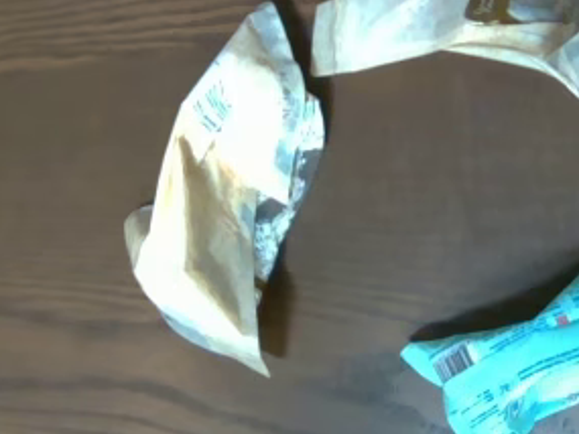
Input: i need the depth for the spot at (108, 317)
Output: It's roughly 46 cm from the lens.
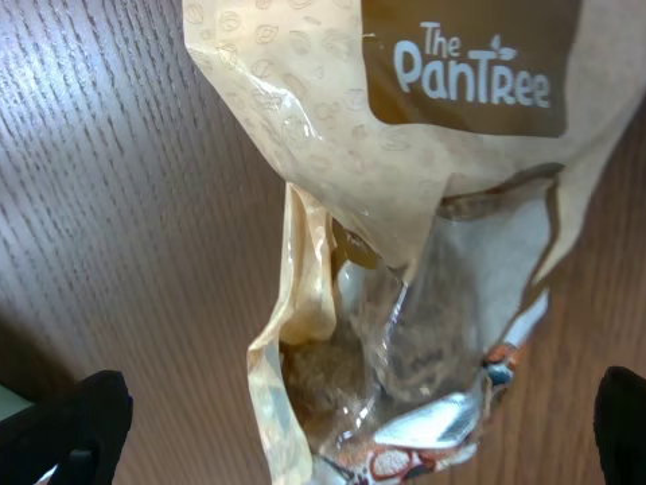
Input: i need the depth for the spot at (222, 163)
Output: It's roughly 15 cm from the lens.
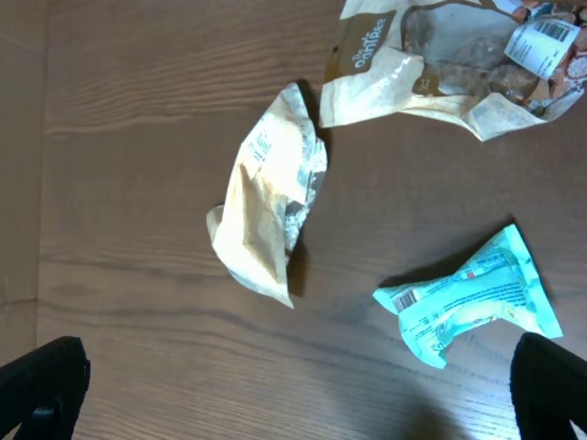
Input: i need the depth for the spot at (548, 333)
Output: It's roughly 30 cm from the lens.
